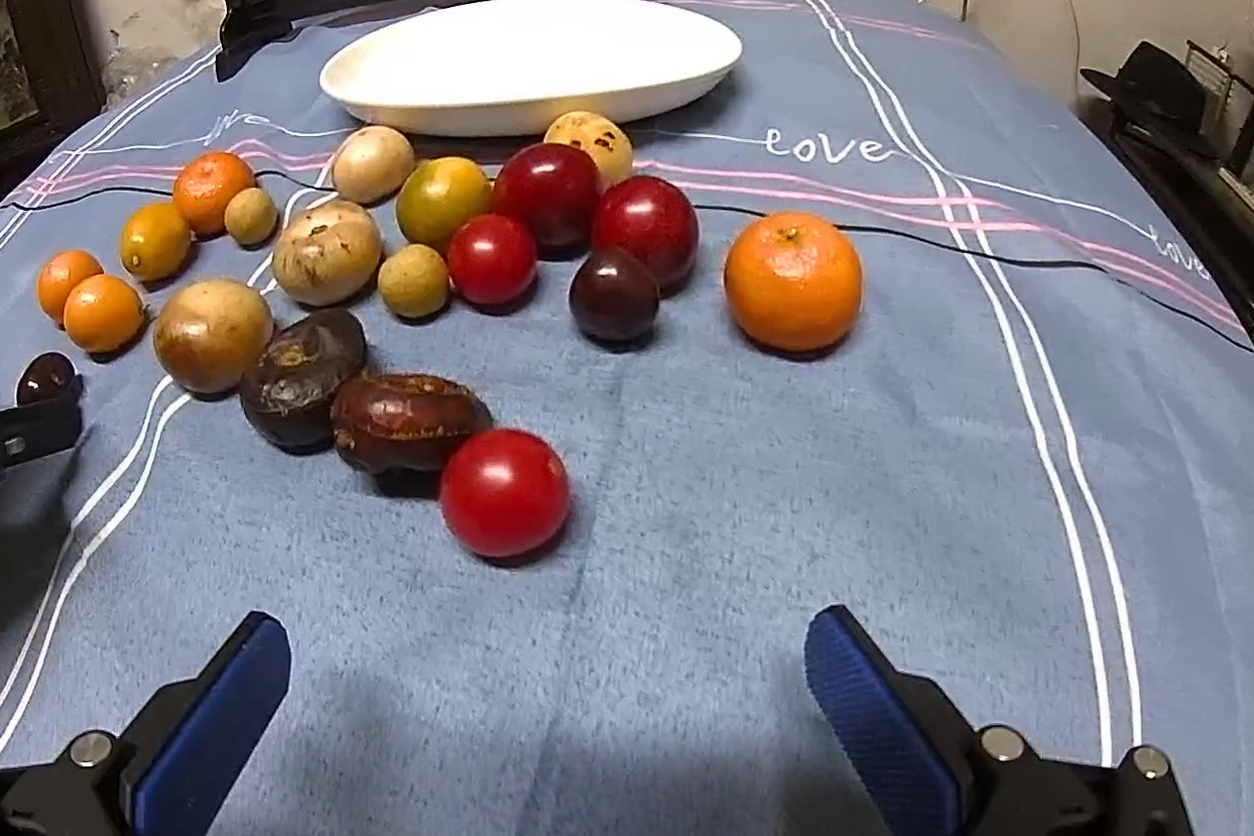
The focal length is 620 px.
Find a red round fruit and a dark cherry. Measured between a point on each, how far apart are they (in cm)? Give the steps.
Red round fruit: at (494, 250), depth: about 20.2 cm
Dark cherry: at (611, 290), depth: about 18.4 cm
Difference in the image plane: about 4.2 cm
Depth difference = 20.2 - 18.4 = 1.8 cm
Distance = sqrt(difference in the image plane^2 + depth difference^2) = sqrt(4.2^2 + 1.8^2) = 4.6 cm
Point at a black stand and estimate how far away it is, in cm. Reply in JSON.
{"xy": [258, 17], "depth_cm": 48.4}
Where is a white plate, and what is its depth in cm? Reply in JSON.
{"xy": [494, 68], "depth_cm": 35.7}
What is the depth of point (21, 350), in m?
0.234
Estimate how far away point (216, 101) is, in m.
0.419
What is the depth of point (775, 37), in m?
0.373
